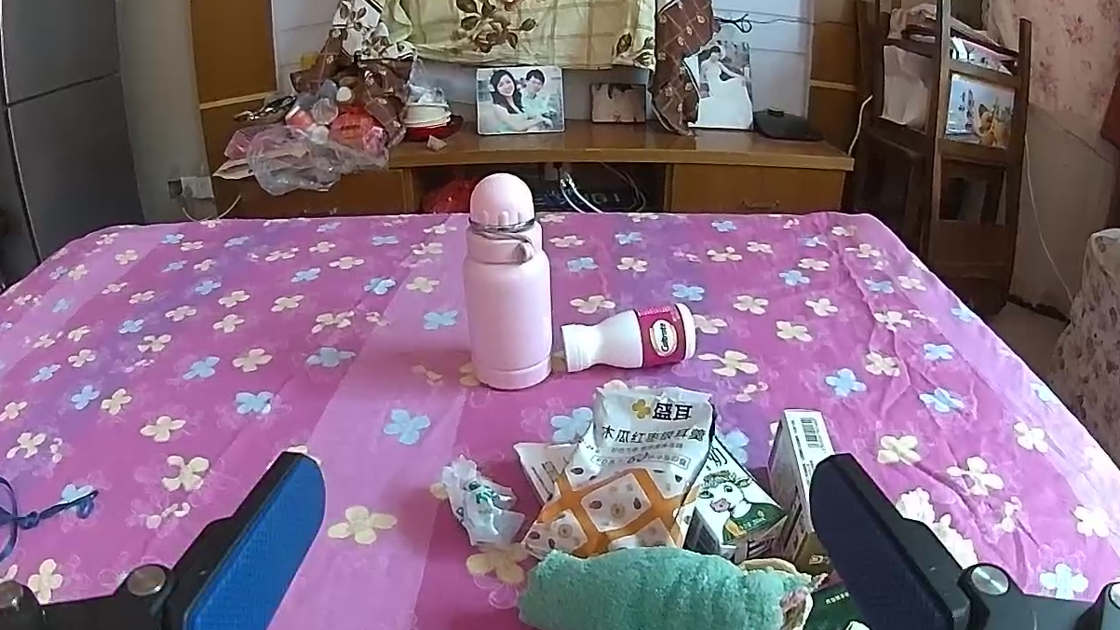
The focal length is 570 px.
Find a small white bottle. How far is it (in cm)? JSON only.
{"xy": [630, 340], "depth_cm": 45.7}
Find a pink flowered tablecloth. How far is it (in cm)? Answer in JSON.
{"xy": [146, 363], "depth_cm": 47.1}
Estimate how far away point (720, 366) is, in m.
0.48
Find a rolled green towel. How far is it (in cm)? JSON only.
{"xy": [658, 606], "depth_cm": 20.6}
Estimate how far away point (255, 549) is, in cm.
7.6
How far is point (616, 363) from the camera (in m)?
0.47
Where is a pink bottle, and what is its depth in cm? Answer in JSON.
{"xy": [506, 284], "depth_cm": 41.2}
